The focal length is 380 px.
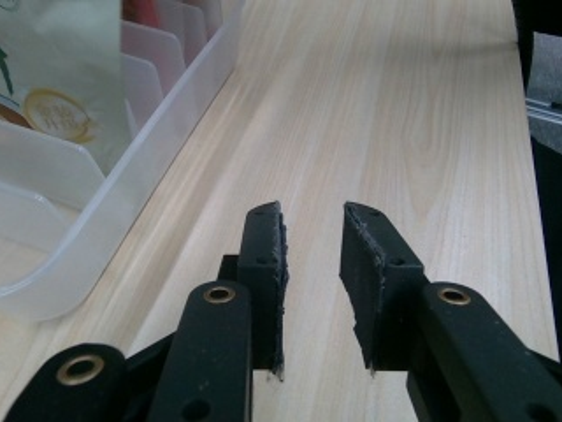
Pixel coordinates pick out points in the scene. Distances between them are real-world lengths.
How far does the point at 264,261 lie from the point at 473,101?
256mm

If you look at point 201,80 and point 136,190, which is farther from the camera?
point 201,80

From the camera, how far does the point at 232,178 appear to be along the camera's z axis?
0.22 meters

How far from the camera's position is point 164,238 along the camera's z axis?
0.638 feet

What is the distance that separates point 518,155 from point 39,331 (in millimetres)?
286

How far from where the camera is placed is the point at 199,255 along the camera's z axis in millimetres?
190

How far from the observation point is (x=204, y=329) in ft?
0.20

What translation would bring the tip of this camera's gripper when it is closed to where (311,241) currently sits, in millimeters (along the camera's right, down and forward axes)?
(6, 10, 87)

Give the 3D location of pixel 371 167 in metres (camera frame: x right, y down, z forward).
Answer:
(0.055, -0.026, 0.230)

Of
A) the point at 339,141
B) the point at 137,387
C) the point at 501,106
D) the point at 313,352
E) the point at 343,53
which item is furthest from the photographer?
the point at 343,53

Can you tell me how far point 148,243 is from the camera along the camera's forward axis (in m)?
0.19

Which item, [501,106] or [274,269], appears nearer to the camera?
[274,269]

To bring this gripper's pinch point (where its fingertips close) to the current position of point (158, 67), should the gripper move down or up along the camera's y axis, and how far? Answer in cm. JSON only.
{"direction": "up", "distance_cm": 8.0}

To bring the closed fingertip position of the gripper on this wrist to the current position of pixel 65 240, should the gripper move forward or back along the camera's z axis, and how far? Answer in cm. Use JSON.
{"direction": "forward", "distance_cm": 2.3}

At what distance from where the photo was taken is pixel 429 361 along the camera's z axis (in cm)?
7.0

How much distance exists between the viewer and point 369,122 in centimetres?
25.2

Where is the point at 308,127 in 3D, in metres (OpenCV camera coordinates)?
(0.017, -0.054, 0.246)

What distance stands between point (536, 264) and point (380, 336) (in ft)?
0.55

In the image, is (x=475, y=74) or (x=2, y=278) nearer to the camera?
(x=2, y=278)

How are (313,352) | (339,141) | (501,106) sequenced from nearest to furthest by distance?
(313,352) < (339,141) < (501,106)

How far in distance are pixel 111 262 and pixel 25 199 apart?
0.188 feet

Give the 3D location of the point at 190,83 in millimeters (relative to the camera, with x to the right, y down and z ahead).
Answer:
(-47, -66, 196)

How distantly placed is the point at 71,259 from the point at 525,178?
0.25 m

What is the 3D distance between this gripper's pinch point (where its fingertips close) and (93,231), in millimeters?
93

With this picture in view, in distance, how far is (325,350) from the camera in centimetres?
17.0

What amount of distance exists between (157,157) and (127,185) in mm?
30

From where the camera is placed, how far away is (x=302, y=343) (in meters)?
0.17
